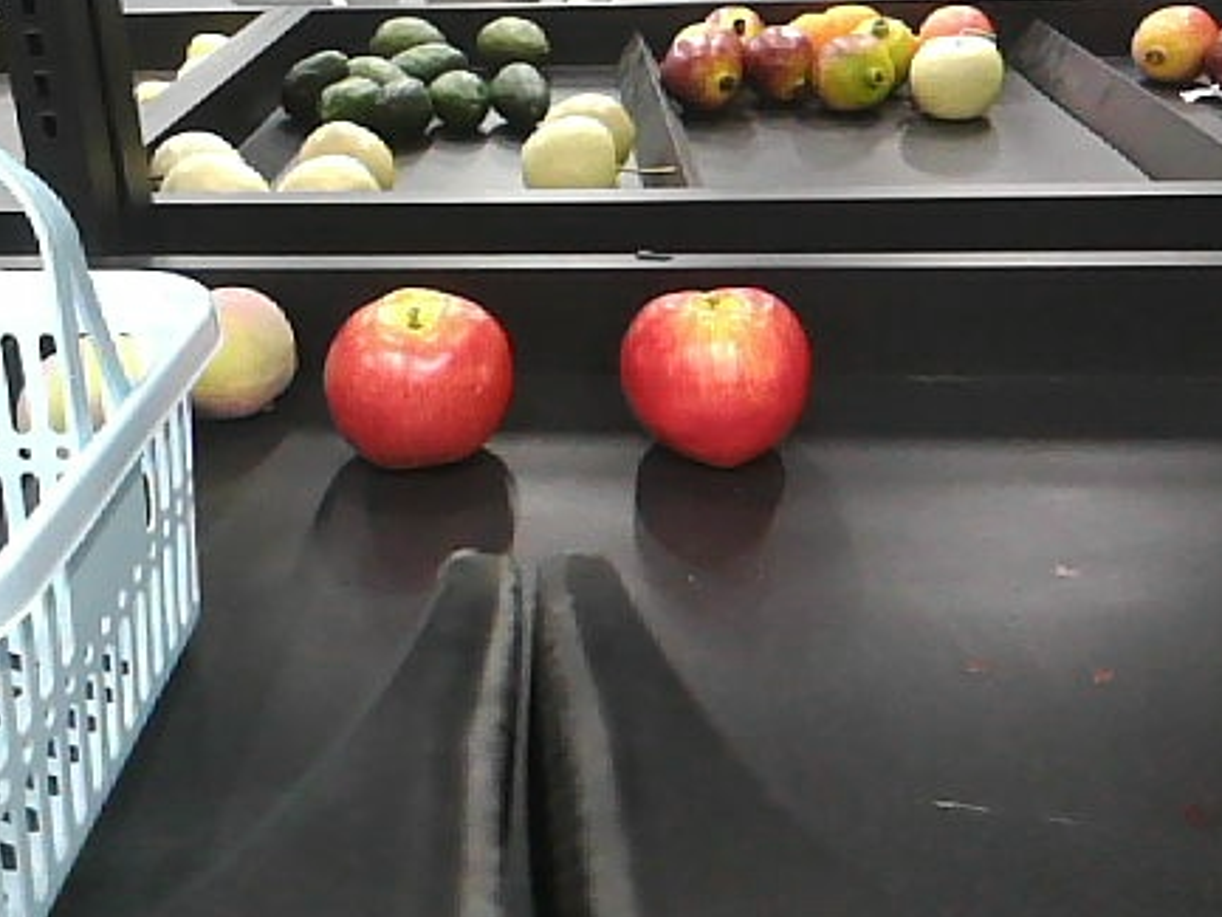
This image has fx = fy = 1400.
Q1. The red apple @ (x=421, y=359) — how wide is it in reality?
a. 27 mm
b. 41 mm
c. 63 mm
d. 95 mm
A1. d.

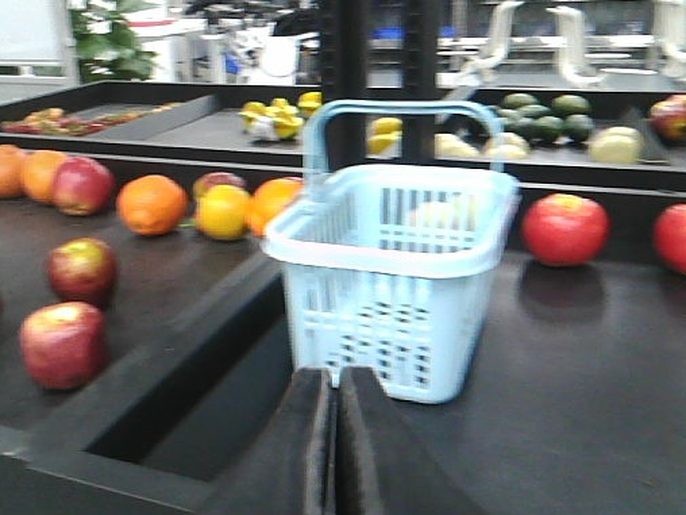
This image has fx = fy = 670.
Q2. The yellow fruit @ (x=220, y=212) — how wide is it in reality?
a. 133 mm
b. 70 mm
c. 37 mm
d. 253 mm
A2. b.

